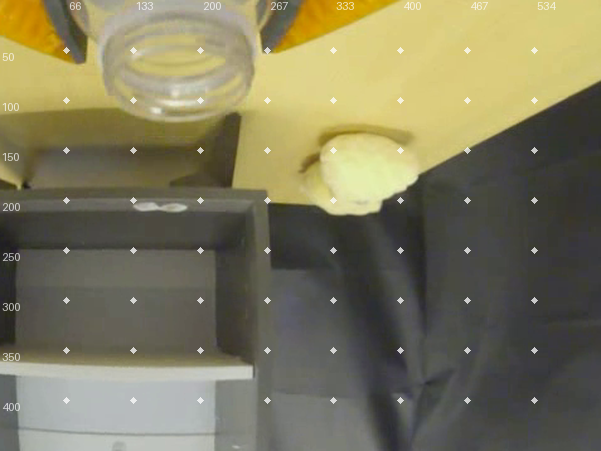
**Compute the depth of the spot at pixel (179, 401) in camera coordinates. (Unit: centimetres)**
63.6 cm

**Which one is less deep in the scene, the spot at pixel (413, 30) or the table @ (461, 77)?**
the spot at pixel (413, 30)

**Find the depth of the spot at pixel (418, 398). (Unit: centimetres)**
116.6 cm

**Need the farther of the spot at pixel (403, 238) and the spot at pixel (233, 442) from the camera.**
the spot at pixel (403, 238)

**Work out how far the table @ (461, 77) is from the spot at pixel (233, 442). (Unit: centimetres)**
61.0 cm

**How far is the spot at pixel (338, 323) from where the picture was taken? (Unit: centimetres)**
114.5 cm

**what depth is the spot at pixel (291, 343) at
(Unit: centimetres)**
109.8 cm

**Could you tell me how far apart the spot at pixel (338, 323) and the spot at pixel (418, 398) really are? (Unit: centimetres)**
42.0 cm

